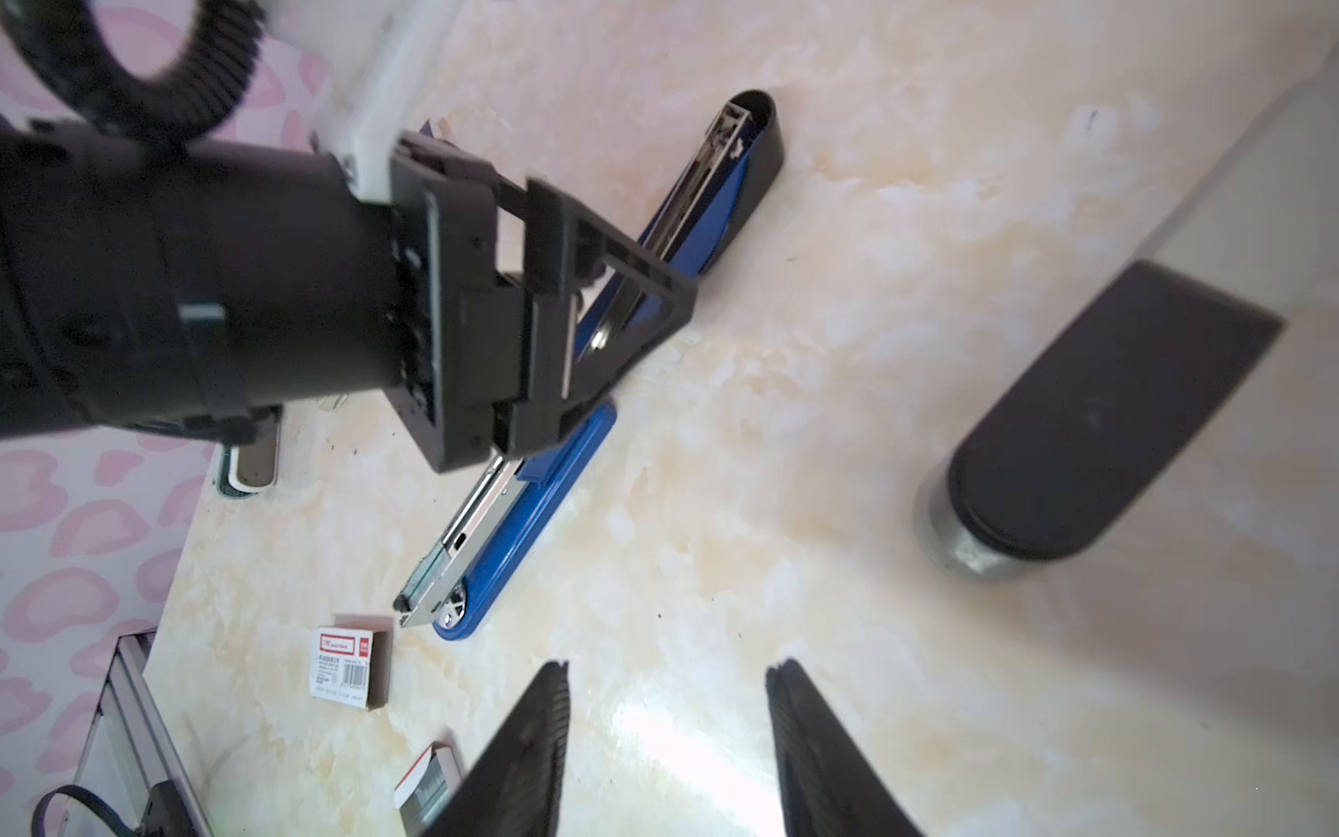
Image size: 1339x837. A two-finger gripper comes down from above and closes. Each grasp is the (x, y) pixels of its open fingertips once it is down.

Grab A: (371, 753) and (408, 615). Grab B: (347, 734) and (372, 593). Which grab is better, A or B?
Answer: B

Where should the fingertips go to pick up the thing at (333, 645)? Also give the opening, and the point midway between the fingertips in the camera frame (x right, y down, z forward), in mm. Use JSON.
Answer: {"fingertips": [[348, 718], [358, 607]], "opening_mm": 60, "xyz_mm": [-197, 143, 295]}

